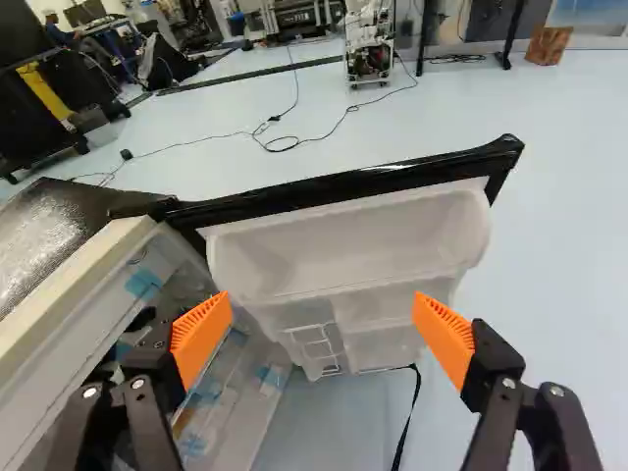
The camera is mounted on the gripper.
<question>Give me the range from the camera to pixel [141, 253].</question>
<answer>0.4 metres.</answer>
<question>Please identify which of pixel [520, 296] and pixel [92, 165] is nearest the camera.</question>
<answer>Pixel [520, 296].</answer>
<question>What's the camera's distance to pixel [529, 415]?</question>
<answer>0.1 metres.</answer>
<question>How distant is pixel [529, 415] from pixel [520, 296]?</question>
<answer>1.2 metres.</answer>
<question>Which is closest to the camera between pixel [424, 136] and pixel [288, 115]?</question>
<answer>Pixel [424, 136].</answer>
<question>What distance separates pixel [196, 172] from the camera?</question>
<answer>2.1 metres.</answer>
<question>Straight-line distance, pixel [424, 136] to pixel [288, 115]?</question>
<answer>1.5 metres.</answer>
